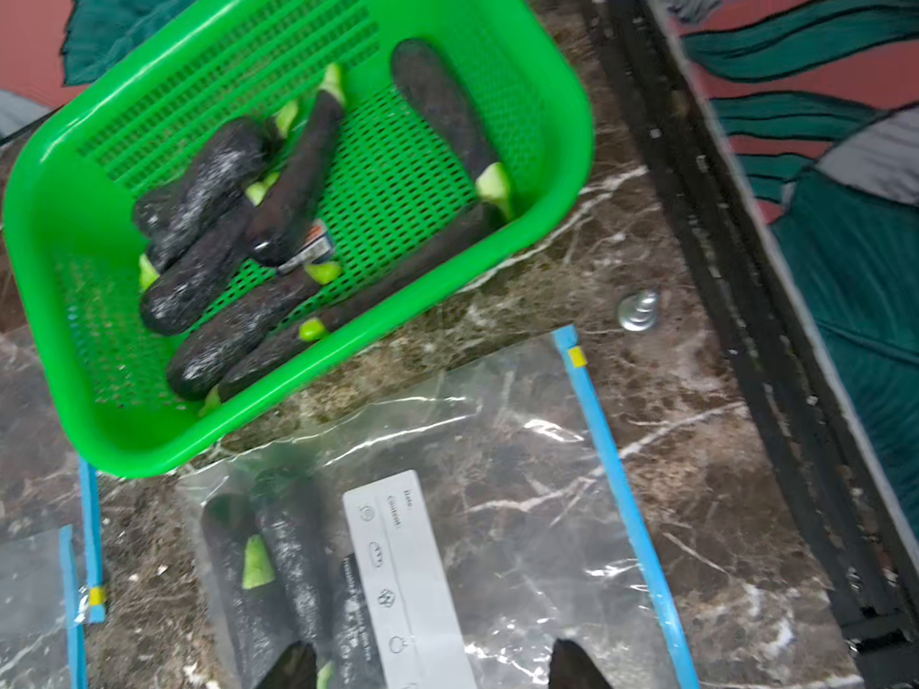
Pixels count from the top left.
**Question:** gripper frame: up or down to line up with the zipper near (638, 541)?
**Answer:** To aim directly at the zipper near (638, 541), the end effector must shift, in its own frame, down.

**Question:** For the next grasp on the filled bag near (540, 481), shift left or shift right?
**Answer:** Right!

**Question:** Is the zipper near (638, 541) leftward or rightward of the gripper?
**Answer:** Right, as far as I can tell.

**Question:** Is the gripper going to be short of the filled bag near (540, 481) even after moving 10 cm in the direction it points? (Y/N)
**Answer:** Y

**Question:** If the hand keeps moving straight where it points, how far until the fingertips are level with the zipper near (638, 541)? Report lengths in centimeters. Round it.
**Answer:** The zipper near (638, 541) is 17 cm ahead.

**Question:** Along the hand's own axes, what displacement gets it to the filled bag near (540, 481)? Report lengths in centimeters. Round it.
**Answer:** Go 8 cm to the right, 10 cm down and 21 cm forward.

